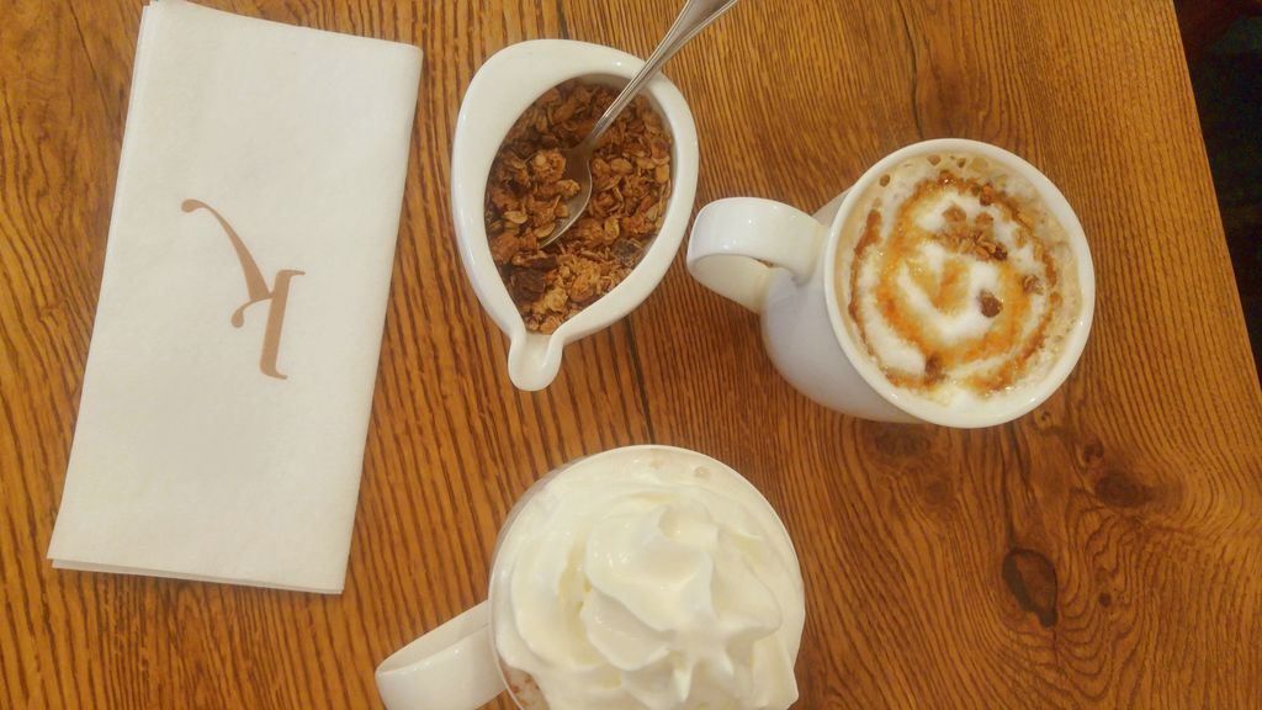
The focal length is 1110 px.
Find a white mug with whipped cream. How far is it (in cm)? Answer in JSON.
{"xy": [622, 598], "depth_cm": 31.4}
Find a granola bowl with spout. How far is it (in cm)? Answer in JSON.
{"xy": [475, 173], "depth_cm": 35.3}
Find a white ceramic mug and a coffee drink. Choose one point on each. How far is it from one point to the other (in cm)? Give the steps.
White ceramic mug: at (471, 635), depth: about 35.2 cm
Coffee drink: at (956, 280), depth: about 37.0 cm
Gap across the image: about 19.5 cm
Depth gap = 37.0 - 35.2 = 1.8 cm
Total distance = sqrt(gap across the image^2 + depth gap^2) = sqrt(19.5^2 + 1.8^2) = 19.6 cm
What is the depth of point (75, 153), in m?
0.386
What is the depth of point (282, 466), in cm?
37.8
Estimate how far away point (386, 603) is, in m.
0.387
